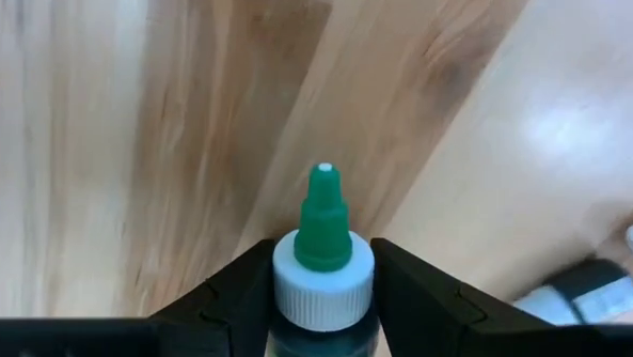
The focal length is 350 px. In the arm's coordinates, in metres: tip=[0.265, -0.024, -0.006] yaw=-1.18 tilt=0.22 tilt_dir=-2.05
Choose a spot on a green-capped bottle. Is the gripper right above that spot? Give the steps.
Green-capped bottle: pixel (321, 262)
Spot straight below the gripper: (325, 255)
Gap right in the picture ≈ -0.006 m
Gap up in the picture ≈ 0.014 m (measured parallel to the ground, though from here the point appears below the landing spot)
Picture right, in the arm's axes = (cos(yaw), sin(yaw)) = (cos(-1.18), sin(-1.18)) = (0.381, -0.925)
Picture up, in the arm's axes = (-sin(yaw), cos(yaw)) = (0.925, 0.381)
Move = gap right · picture right + gap up · picture up = -0.006 · (0.381, -0.925) + 0.014 · (0.925, 0.381) = (0.011, 0.011) m
Target = tip + move = (0.265, -0.024) + (0.011, 0.011) = (0.276, -0.013) m
Distance to move = √(0.011² + 0.011²) = 0.016 m
Lined up (within 0.02 m)? 0.016 < 0.02, so yes
